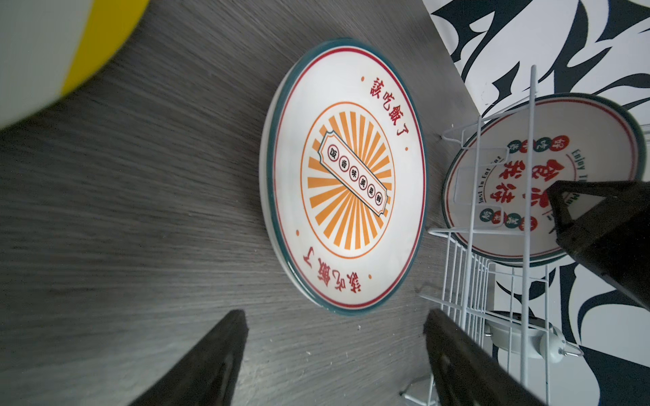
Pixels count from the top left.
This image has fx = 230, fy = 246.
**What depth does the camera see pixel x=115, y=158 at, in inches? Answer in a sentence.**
In camera coordinates, pixel x=115, y=158 has a depth of 4.0 inches.

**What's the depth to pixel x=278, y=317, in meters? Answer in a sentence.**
Along the camera's viewing axis, pixel x=278, y=317 is 0.158 meters out.

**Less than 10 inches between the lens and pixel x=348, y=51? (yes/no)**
Yes

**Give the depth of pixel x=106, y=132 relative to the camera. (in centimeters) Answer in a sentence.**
Seen from the camera, pixel x=106, y=132 lies at a depth of 9.9 centimeters.

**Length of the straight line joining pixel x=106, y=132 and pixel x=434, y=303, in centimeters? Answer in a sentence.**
The direct distance between pixel x=106, y=132 and pixel x=434, y=303 works out to 39.5 centimeters.

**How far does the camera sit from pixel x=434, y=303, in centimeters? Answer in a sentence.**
The camera sees pixel x=434, y=303 at a depth of 34.4 centimeters.

